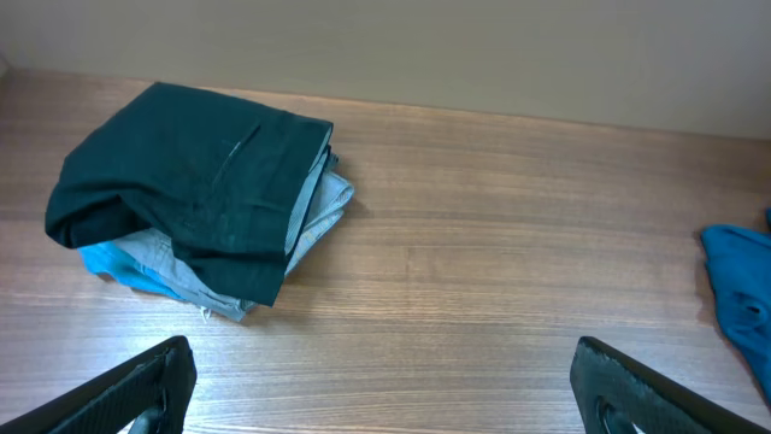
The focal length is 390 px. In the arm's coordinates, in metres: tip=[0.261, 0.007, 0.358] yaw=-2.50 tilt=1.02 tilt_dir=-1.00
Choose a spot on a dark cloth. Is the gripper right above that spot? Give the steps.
Dark cloth: pixel (190, 168)
Where the gripper would land: below the picture
Offset right in the picture: about -0.187 m
Offset up in the picture: about 0.253 m
Picture right, in the arm's axes = (cos(yaw), sin(yaw)) = (cos(-2.50), sin(-2.50)) = (-0.801, -0.598)
Picture up, in the arm's axes = (-sin(yaw), cos(yaw)) = (0.598, -0.801)
Move = offset right * picture right + offset up * picture up = -0.187 * (-0.801, -0.598) + 0.253 * (0.598, -0.801) = (0.301, -0.091) m
Target = tip + move = (0.261, 0.007) + (0.301, -0.091) = (0.562, -0.084) m
Length of the move = sqrt(0.301^2 + (-0.091)^2) = 0.314 m
Lined up (within 0.02 m)? 0.314 >= 0.02, so no
